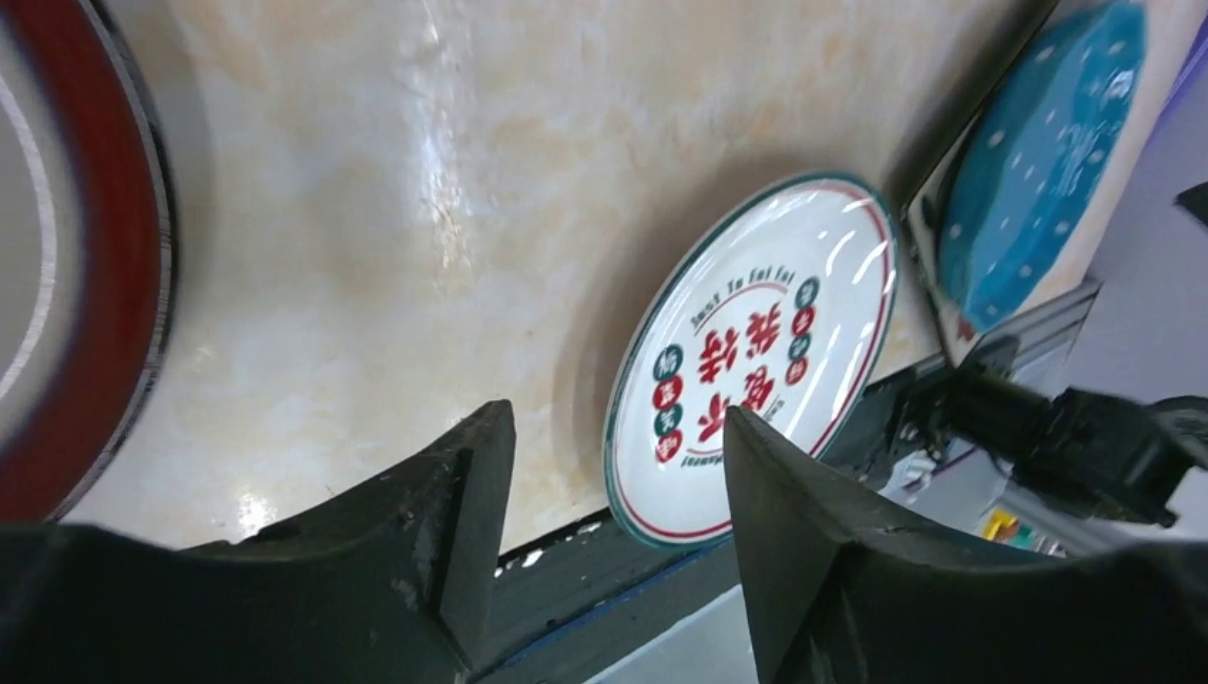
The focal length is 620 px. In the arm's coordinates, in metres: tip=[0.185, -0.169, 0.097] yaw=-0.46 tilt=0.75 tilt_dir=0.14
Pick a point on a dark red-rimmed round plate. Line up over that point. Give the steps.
Dark red-rimmed round plate: pixel (86, 200)
Spot straight below the gripper: (465, 310)
Error right in the picture ≈ -0.086 m
Error up in the picture ≈ 0.054 m
Picture right, in the arm's axes = (cos(yaw), sin(yaw)) = (cos(-0.46), sin(-0.46)) = (0.896, -0.444)
Picture up, in the arm's axes = (-sin(yaw), cos(yaw)) = (0.444, 0.896)
Move = error right · picture right + error up · picture up = -0.086 · (0.896, -0.444) + 0.054 · (0.444, 0.896) = (-0.053, 0.087) m
Goal = tip + move = (0.185, -0.169) + (-0.053, 0.087) = (0.132, -0.082) m
Distance to move = √((-0.053)² + 0.087²) = 0.102 m
Lined up before the move (within 0.02 m)? 0.102 ≥ 0.02, so no
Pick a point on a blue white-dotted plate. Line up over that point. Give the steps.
Blue white-dotted plate: pixel (1046, 134)
Spot straight below the gripper: (465, 310)
Error right in the picture ≈ 0.367 m
Error up in the picture ≈ 0.028 m
Picture right, in the arm's axes = (cos(yaw), sin(yaw)) = (cos(-0.46), sin(-0.46)) = (0.896, -0.444)
Picture up, in the arm's axes = (-sin(yaw), cos(yaw)) = (0.444, 0.896)
Move = error right · picture right + error up · picture up = 0.367 · (0.896, -0.444) + 0.028 · (0.444, 0.896) = (0.341, -0.138) m
Goal = tip + move = (0.185, -0.169) + (0.341, -0.138) = (0.526, -0.307) m
Distance to move = √(0.341² + (-0.138)²) = 0.368 m
Lined up before the move (within 0.02 m)? 0.368 ≥ 0.02, so no
